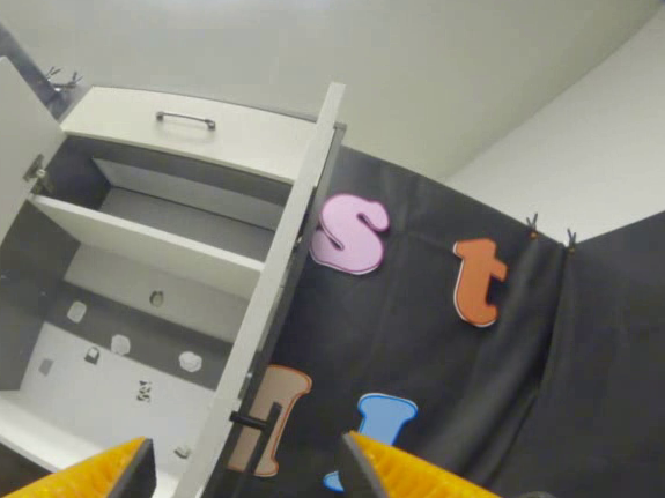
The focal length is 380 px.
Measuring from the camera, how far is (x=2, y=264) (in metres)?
0.47

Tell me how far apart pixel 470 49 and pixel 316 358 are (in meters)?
1.64

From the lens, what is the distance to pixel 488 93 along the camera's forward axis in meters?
1.65

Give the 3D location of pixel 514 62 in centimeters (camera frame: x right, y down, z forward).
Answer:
(92.0, -100.1, 142.7)

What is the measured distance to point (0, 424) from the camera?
37.8 cm

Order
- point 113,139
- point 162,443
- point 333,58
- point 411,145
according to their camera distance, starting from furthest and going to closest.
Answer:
point 411,145 > point 333,58 > point 162,443 > point 113,139

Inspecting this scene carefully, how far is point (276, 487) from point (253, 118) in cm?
91.5

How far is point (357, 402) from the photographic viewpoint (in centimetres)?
81.2

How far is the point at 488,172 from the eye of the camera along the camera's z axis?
1.95m

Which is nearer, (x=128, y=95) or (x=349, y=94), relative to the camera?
(x=128, y=95)

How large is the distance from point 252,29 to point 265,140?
139.1 cm

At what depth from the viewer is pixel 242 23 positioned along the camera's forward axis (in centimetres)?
147.2

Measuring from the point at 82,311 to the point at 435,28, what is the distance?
5.928 ft

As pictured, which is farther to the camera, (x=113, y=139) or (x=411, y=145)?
(x=411, y=145)

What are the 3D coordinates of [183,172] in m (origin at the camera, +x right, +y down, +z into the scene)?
(-0.264, -0.165, 0.627)

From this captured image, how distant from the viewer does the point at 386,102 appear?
1.90m

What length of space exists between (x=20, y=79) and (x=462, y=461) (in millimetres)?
1310

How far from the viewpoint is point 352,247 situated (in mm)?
899

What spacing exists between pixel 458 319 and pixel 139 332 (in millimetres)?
784

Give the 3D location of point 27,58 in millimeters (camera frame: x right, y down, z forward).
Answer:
(-803, -677, 667)

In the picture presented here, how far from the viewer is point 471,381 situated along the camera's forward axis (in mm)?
890

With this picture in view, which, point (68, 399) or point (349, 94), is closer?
point (68, 399)

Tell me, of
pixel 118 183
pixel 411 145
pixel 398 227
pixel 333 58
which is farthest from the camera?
pixel 411 145
